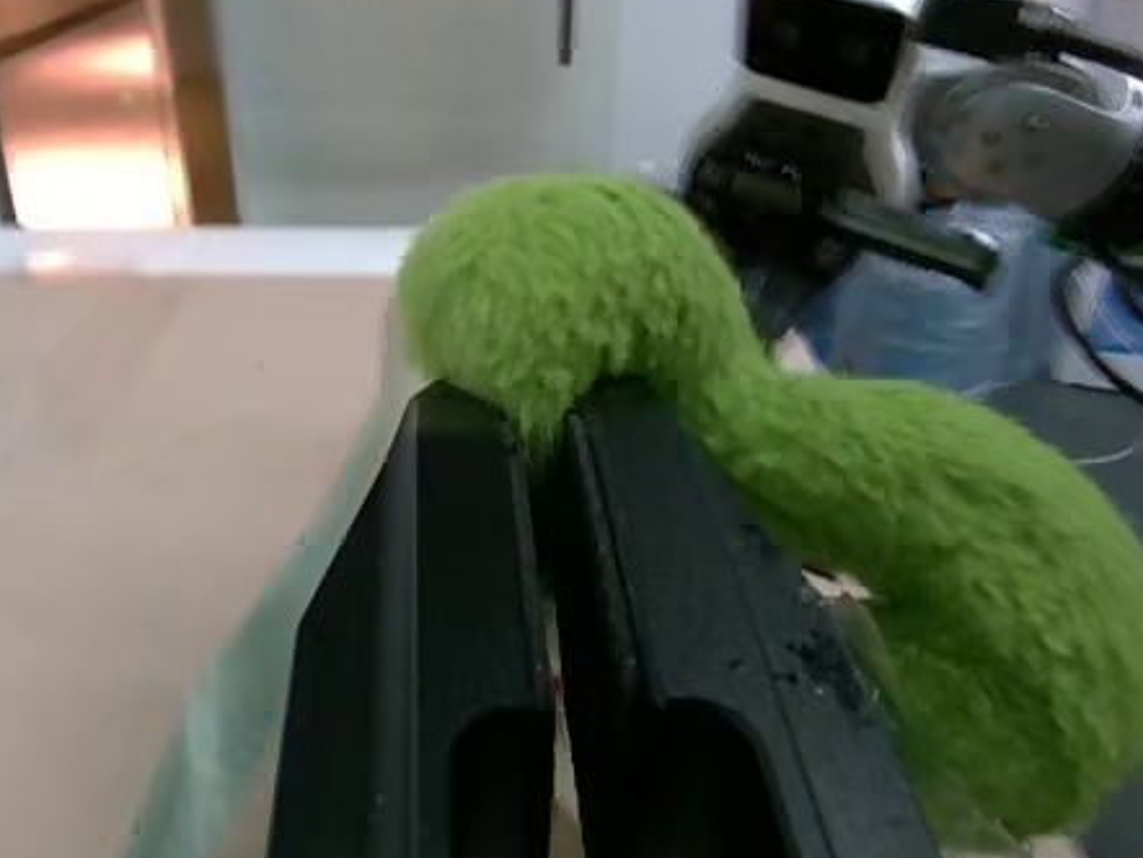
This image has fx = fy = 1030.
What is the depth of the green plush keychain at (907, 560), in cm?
8.8
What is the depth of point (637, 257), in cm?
9.0
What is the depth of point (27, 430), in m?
0.478
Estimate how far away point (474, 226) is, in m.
0.095
